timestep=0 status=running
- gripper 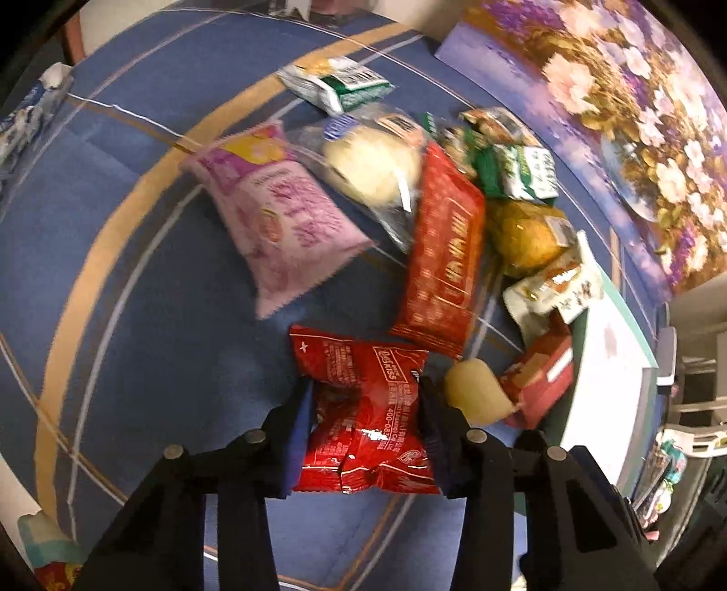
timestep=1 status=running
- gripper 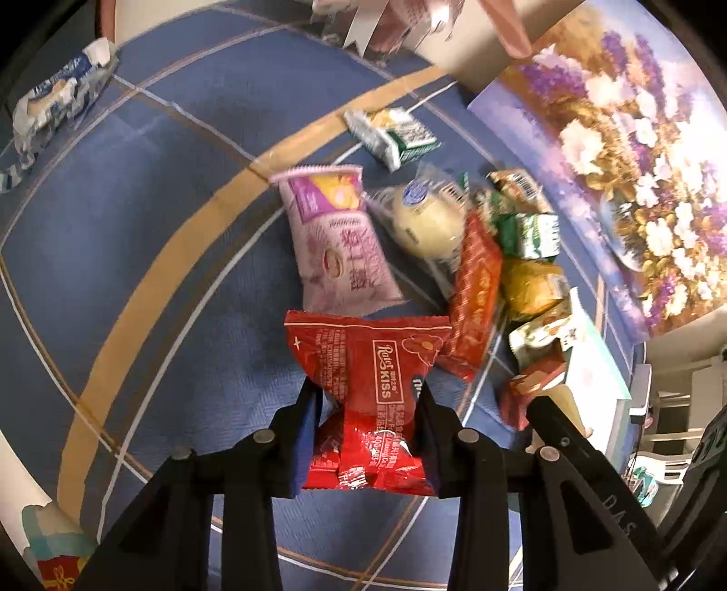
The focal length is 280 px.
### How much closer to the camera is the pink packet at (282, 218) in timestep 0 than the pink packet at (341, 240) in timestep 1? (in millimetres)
37mm.

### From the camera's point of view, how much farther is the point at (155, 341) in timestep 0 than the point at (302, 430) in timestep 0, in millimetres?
About 25mm.

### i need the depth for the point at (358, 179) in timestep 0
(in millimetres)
About 123mm.

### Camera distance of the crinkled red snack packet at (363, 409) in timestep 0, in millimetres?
About 101mm.

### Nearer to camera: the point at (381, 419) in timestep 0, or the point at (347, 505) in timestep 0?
The point at (381, 419) in timestep 0.

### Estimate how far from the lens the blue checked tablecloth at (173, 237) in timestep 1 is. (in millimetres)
About 144mm.

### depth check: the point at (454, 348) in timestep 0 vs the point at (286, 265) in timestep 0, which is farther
The point at (454, 348) in timestep 0.

